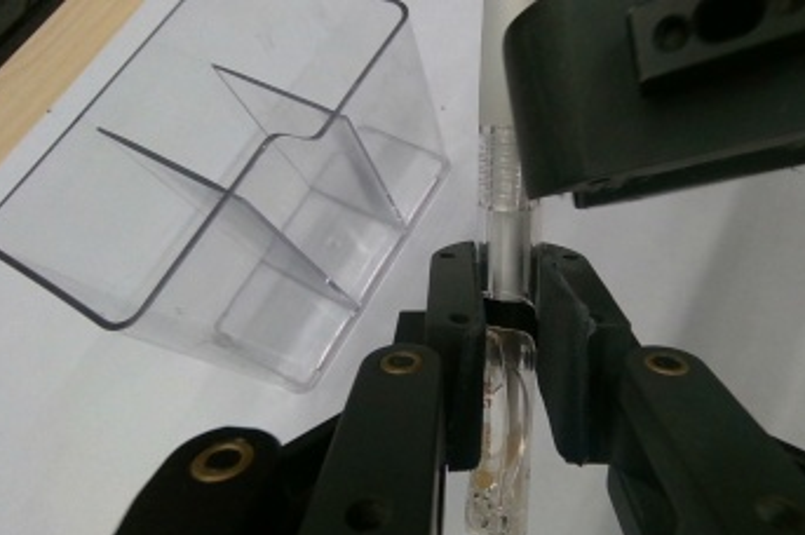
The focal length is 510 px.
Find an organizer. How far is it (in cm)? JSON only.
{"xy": [177, 205], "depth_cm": 18.4}
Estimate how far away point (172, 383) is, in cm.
22.1
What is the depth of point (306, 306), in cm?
18.4
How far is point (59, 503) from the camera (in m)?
0.209
